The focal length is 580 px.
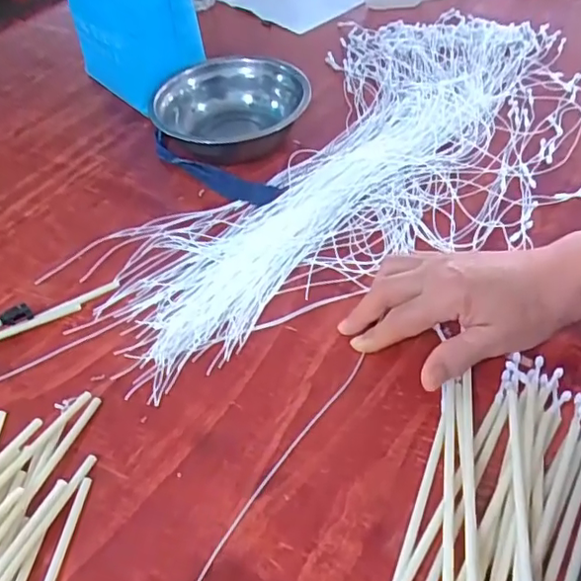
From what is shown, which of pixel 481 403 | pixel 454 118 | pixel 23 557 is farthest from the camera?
pixel 454 118

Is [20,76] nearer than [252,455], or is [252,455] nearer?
[252,455]

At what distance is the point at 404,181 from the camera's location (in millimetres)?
533

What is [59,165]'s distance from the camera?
609mm

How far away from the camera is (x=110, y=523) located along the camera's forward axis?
353mm

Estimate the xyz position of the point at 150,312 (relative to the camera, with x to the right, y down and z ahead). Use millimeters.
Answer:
(-111, 18, 459)

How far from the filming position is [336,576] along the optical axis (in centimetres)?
32.5

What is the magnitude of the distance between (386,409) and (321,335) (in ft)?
0.25

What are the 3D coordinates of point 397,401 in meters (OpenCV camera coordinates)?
(0.074, 0.076, 0.397)

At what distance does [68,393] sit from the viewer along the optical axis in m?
0.42

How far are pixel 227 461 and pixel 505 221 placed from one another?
307 mm

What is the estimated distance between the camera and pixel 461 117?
58.9 cm

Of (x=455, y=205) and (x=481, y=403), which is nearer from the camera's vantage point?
(x=481, y=403)

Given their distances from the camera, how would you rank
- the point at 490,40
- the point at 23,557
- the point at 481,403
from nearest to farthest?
the point at 23,557 → the point at 481,403 → the point at 490,40

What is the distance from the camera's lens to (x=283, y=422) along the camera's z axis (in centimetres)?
39.1

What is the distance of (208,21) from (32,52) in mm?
261

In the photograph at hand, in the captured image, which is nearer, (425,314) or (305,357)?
(425,314)

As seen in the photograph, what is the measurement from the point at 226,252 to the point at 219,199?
0.252 feet

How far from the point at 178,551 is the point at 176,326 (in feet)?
0.53

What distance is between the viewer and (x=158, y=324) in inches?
17.49

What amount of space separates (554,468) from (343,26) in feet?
2.08

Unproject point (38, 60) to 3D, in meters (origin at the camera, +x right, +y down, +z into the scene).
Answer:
(-0.336, -0.306, 0.769)

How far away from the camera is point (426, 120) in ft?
1.92
